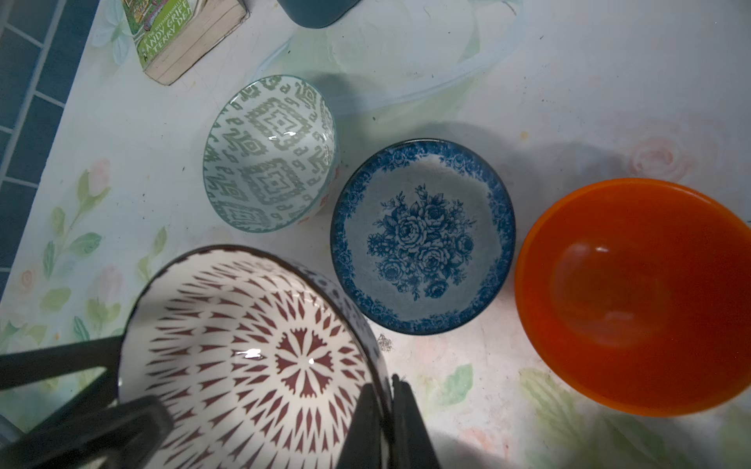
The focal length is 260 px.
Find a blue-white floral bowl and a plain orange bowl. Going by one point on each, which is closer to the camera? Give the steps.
Blue-white floral bowl: pixel (423, 227), depth ≈ 21.2 cm
Plain orange bowl: pixel (635, 262), depth ≈ 16.9 cm
Comparison: 16.9 < 21.2
Answer: plain orange bowl
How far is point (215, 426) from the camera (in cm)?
12.7
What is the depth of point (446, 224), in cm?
20.6
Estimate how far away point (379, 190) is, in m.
0.199
